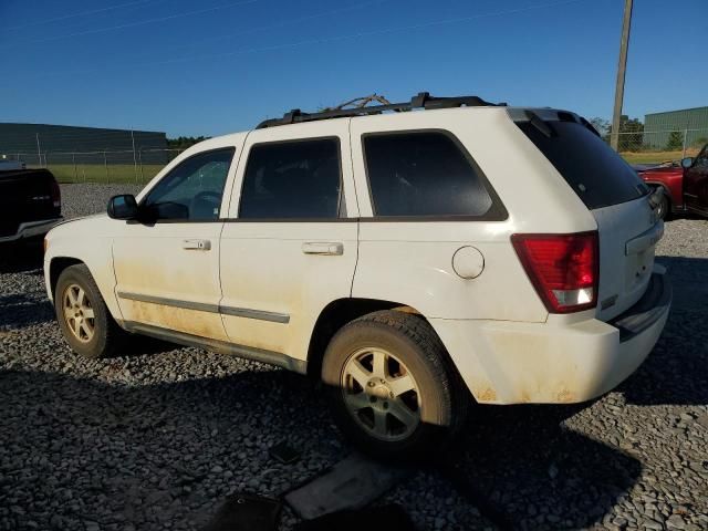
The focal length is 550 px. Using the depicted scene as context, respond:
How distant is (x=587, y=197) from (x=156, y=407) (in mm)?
3044

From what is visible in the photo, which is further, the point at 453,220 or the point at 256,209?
the point at 256,209

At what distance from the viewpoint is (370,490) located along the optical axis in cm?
281

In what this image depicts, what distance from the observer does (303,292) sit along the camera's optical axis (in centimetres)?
316

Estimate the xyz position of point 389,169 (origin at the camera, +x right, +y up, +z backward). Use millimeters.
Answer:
(197, 524, -3014)

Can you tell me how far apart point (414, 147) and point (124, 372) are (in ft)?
9.92

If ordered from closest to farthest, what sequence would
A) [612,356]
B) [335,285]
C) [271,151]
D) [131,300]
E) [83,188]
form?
[612,356]
[335,285]
[271,151]
[131,300]
[83,188]

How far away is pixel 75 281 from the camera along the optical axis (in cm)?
465

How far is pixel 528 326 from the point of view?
2537 millimetres

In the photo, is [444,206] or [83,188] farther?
[83,188]

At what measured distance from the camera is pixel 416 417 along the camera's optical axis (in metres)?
2.90

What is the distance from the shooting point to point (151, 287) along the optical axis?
4.03 m

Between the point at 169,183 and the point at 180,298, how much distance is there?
0.89 m

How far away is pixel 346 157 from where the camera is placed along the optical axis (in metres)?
3.15

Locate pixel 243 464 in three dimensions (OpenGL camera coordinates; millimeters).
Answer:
(-616, -1111, -3080)

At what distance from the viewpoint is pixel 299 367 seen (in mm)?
3338

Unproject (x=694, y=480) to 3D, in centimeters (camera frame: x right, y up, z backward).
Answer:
(174, -110, -282)

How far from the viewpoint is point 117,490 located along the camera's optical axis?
9.32ft

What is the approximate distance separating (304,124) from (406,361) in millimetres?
1600

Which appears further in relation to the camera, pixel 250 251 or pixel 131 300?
pixel 131 300

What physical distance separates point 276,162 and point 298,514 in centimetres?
207

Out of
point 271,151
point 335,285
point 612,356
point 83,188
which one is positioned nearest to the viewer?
point 612,356

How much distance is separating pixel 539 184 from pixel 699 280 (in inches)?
204
